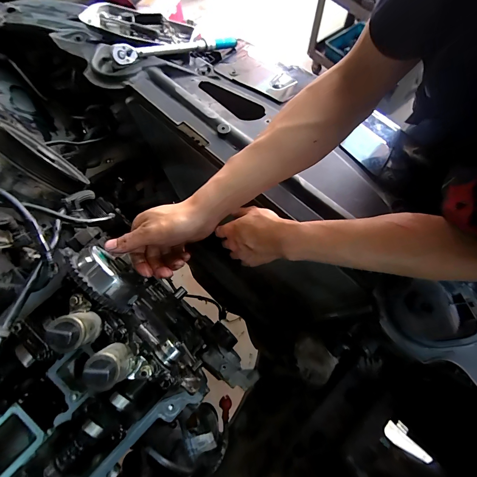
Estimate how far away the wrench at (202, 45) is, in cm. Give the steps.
Edge pixels: (111, 54), (235, 46)
True span across the line of sight ~ 26.4 cm
Span in the image = sqrt((235 - 111)**2 + (54 - 46)**2) = 124 px
Focal length ~ 260 px
Distance from the camera = focal length * true span / span in the image = 260 * 26.4 / 124 = 55.4 cm
